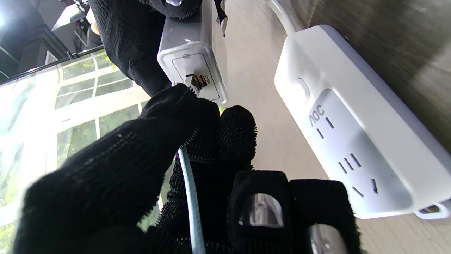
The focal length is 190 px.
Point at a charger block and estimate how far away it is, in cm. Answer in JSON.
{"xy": [378, 151], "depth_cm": 8.2}
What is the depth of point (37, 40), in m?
2.87
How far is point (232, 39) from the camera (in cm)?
30.5
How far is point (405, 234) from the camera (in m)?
0.11
